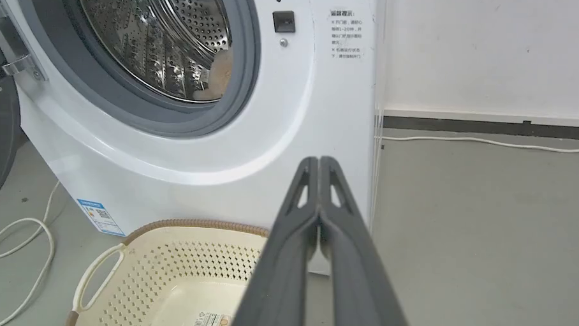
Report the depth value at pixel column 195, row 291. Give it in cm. approx. 62.7 cm
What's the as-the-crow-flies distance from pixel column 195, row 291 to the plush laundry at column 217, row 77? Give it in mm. approx. 425 mm
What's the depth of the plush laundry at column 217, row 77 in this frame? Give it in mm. approx. 637 mm
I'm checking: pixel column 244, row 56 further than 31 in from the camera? no
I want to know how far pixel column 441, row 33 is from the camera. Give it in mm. approx. 737 mm
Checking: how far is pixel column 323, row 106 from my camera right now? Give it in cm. approx. 34.9 cm
